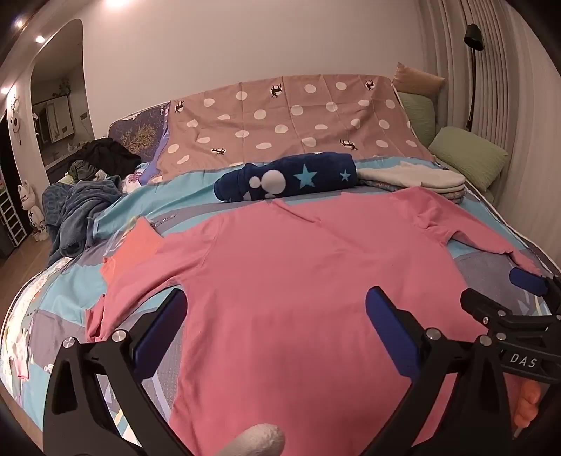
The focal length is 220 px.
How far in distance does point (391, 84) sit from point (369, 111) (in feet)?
1.189

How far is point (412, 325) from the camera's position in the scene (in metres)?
0.071

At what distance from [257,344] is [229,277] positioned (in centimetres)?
10.8

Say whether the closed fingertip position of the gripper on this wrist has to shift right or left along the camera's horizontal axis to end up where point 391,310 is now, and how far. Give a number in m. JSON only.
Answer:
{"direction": "right", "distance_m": 0.052}

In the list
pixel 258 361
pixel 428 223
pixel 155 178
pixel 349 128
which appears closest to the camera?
pixel 258 361

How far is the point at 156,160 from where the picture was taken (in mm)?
973

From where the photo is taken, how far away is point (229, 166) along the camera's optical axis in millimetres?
789

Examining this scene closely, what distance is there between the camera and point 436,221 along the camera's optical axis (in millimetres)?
328

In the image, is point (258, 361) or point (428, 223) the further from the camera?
point (428, 223)

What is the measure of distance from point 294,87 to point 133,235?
1130 millimetres

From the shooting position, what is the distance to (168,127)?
1.061 m

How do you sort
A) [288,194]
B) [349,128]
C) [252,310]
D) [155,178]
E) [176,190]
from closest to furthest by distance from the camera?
[252,310] < [288,194] < [176,190] < [155,178] < [349,128]

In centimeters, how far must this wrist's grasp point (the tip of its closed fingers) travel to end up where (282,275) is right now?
14.9

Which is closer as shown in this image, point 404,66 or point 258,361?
point 258,361

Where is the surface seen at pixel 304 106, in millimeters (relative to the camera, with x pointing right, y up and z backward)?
(146, 683, -1060)

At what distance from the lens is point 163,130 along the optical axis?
1.060m

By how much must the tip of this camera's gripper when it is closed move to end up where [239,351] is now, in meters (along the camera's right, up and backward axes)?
(-0.039, -0.091, -0.063)

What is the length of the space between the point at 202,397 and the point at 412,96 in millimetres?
1702

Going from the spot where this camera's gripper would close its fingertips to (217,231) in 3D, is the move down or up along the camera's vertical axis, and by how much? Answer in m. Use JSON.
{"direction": "up", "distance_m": 0.030}

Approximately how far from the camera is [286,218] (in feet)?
1.269

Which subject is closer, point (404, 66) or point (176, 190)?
point (176, 190)

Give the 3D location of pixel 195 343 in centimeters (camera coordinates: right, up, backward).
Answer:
(-8.9, -12.5, -19.9)

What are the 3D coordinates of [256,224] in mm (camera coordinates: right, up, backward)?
(-37, 8, -379)

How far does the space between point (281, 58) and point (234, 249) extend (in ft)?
4.260

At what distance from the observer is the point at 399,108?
1.039 m

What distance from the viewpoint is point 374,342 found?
0.184 metres

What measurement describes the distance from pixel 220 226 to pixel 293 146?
626 millimetres
